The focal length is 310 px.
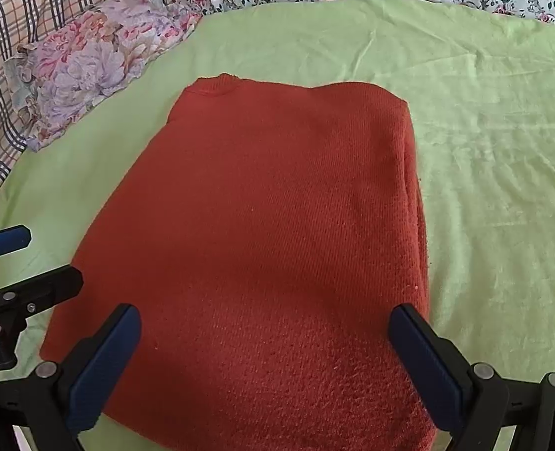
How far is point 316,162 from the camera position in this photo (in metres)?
0.185

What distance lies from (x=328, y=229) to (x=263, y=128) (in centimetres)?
10.8

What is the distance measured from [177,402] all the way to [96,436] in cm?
8.2

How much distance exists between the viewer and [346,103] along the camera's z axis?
0.212 metres

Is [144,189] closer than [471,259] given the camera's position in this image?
No

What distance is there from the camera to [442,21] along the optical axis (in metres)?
0.299

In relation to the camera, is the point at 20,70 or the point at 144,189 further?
the point at 20,70

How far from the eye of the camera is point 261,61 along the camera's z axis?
379mm

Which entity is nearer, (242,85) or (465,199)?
(465,199)

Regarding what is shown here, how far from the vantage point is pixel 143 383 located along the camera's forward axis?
0.422 feet

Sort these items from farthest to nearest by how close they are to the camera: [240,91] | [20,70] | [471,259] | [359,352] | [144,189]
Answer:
[20,70] > [240,91] > [144,189] > [471,259] > [359,352]

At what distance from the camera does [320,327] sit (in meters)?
0.126

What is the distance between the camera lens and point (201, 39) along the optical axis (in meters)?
0.455

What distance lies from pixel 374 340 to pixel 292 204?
8.6 centimetres

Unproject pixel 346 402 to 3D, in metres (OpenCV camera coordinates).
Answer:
(0.028, 0.071, 0.106)

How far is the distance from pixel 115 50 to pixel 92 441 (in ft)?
2.047

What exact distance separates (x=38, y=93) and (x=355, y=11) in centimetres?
59.3

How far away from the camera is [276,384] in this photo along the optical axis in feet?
0.385

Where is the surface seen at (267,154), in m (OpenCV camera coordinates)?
(-0.007, -0.048, 0.202)

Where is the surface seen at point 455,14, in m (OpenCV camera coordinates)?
(0.250, -0.287, 0.294)

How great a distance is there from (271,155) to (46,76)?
0.543 m

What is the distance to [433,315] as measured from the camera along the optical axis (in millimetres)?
145

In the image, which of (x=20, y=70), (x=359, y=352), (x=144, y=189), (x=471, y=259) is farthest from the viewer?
(x=20, y=70)
